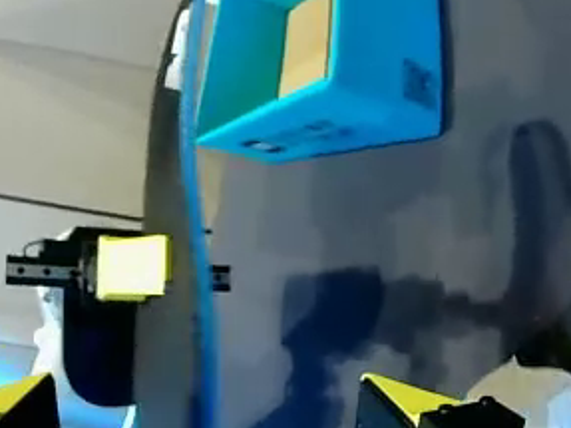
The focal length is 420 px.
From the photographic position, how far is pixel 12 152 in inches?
52.20

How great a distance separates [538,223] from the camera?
0.953 ft

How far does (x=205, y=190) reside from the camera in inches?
67.35

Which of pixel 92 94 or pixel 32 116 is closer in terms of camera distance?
pixel 32 116

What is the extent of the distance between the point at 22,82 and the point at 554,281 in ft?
5.939

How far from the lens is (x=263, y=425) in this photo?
0.573 meters

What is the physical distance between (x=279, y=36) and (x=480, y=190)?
505mm

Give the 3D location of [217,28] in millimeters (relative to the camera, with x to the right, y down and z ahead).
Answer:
(-104, -313, 652)

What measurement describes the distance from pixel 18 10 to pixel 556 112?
6.290 feet

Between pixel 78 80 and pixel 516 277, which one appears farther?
pixel 78 80

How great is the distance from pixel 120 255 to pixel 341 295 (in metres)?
0.368

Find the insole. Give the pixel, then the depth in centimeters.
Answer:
(178,239), 14.0 centimeters

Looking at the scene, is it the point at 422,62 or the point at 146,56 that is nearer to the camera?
the point at 422,62

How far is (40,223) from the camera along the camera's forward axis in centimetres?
136.8

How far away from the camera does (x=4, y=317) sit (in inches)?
59.39

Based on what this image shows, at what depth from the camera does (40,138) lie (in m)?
1.400

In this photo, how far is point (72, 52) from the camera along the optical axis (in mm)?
1576

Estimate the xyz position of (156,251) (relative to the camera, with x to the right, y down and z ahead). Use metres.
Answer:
(-0.047, 0.014, 0.147)
